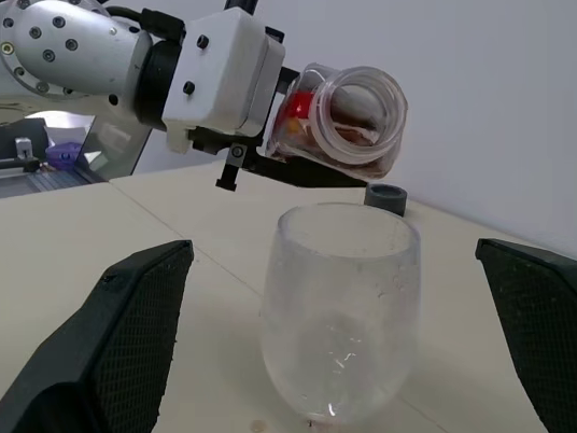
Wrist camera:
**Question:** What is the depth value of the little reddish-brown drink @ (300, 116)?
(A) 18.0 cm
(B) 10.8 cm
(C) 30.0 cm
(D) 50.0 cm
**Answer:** (A) 18.0 cm

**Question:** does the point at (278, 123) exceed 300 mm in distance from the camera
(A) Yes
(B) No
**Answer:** (B) No

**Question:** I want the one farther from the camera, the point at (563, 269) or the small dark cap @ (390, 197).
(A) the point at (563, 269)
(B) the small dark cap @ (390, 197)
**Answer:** (B) the small dark cap @ (390, 197)

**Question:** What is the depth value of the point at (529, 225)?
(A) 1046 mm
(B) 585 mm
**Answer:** (B) 585 mm

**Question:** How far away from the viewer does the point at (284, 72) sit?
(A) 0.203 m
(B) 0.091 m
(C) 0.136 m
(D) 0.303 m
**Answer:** (A) 0.203 m

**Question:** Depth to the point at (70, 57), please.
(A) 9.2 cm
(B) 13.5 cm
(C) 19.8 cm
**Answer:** (C) 19.8 cm

